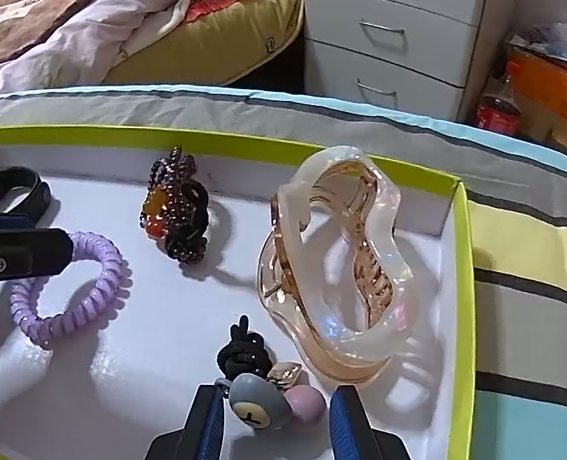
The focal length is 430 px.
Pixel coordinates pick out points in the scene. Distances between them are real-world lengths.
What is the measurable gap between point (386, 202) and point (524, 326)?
0.266 feet

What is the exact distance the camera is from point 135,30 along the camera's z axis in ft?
2.224

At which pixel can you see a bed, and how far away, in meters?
(32, 19), 0.694 meters

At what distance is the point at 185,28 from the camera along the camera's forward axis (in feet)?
2.427

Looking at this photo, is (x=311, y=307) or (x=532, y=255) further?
(x=532, y=255)

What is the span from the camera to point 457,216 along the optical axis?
163mm

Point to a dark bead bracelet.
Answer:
(177,213)

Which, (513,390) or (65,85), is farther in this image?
(65,85)

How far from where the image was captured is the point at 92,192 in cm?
21.0

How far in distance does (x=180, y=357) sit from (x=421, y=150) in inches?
6.86

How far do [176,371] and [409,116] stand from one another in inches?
8.22

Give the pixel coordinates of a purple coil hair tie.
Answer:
[100,289]

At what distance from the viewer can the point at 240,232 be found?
0.189 metres

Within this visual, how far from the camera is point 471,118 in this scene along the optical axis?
3.058 feet

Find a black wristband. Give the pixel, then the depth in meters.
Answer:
(3, 186), 0.209 meters

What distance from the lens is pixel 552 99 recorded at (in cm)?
84.8

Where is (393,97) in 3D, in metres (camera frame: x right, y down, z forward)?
(0.245, -0.301, 0.910)

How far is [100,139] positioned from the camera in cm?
20.3

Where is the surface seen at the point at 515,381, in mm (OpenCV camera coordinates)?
(90, 55, 140)

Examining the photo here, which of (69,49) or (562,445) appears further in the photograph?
(69,49)

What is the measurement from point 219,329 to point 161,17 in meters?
0.747
